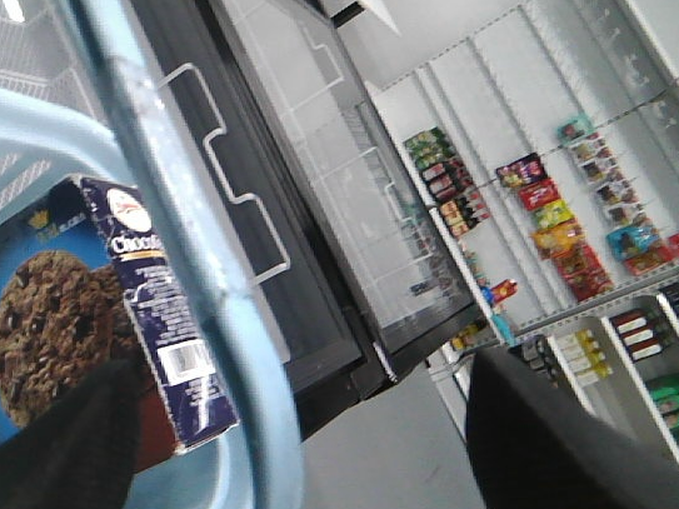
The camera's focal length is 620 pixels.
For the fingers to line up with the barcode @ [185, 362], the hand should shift 45 mm left.
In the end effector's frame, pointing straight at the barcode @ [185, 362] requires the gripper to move down.
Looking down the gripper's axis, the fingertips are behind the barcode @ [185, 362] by 112 mm.
